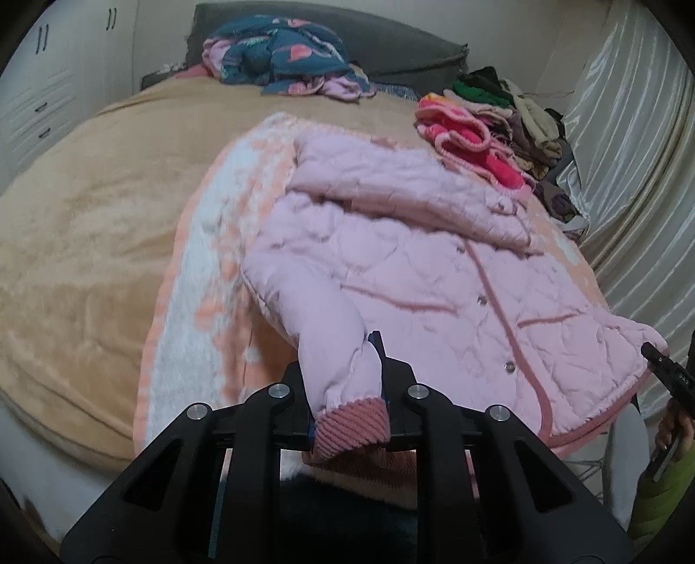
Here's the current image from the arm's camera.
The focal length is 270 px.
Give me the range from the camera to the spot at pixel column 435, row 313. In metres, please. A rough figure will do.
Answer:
Around 0.27m.
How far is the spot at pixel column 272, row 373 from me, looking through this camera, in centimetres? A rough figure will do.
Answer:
Around 21cm.
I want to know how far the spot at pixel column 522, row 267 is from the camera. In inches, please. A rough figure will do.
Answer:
Around 15in.
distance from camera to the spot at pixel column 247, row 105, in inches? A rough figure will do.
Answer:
Around 29in.
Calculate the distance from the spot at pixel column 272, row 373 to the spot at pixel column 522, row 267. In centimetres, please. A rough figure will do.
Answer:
Around 42cm.
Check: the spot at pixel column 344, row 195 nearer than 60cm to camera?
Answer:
Yes.
